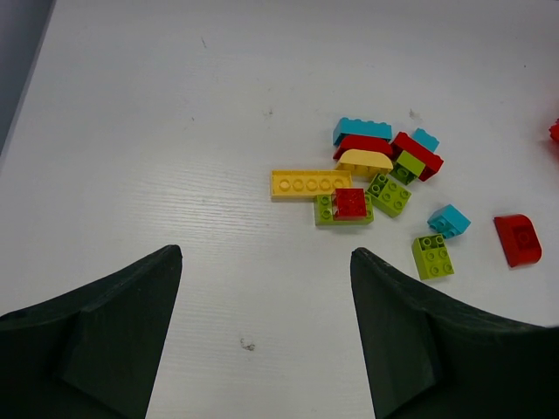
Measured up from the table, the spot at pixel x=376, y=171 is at 2.1 centimetres.
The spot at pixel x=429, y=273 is 1.8 centimetres above the table.
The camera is 36.9 centimetres above the table.
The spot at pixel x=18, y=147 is 0.0 centimetres above the table.
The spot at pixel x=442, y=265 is 1.9 centimetres above the table.
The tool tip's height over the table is 22.1 centimetres.
